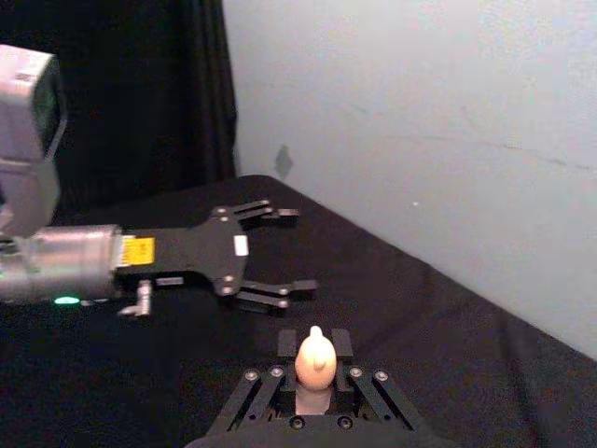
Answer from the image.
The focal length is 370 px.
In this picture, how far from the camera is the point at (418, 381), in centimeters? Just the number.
33.3
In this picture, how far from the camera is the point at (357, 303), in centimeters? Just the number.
43.0
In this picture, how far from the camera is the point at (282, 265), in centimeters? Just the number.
50.6
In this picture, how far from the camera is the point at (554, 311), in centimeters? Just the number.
38.1
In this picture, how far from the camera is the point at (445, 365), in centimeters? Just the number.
34.8
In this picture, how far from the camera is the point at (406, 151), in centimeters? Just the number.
48.6
